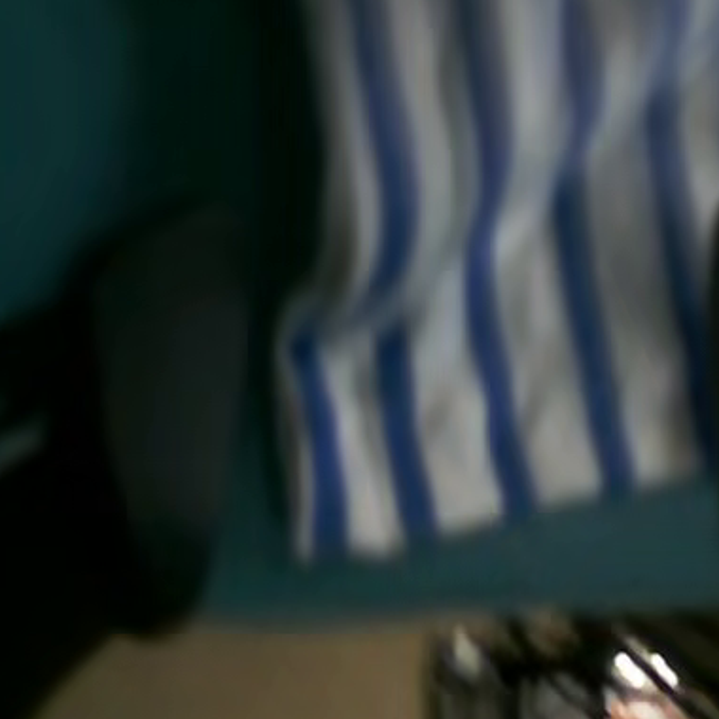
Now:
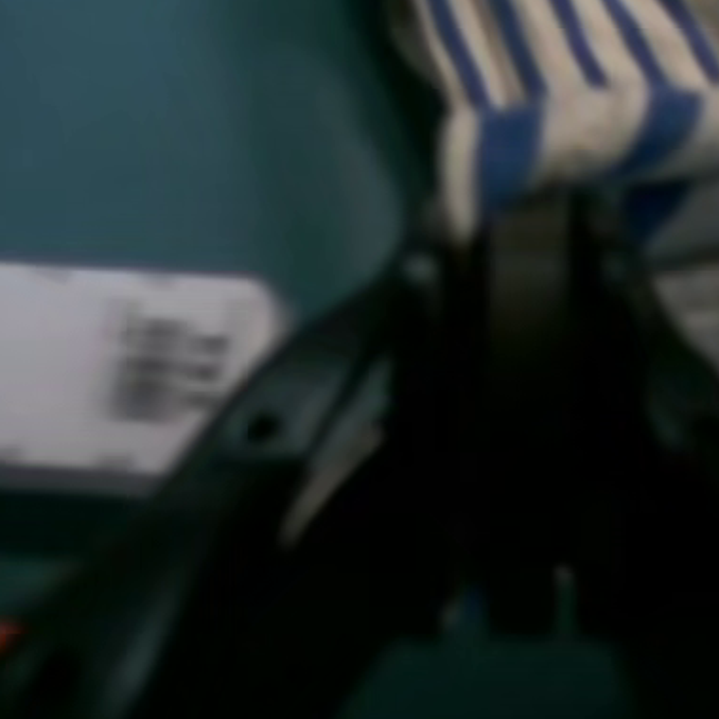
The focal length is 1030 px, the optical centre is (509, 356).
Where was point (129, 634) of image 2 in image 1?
on the gripper
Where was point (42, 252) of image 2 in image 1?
out of view
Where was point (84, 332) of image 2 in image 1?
out of view
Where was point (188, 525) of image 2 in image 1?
on the gripper
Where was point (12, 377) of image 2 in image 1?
out of view
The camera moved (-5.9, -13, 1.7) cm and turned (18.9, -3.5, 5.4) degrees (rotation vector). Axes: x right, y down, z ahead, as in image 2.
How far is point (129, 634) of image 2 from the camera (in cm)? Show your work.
Same point in image 1: it moves with the camera, so can't triangulate
Estimated depth ≈ 6.3 cm
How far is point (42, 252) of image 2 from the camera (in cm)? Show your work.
Same point in image 1: out of view, so can't triangulate
Estimated depth ≈ 23.8 cm
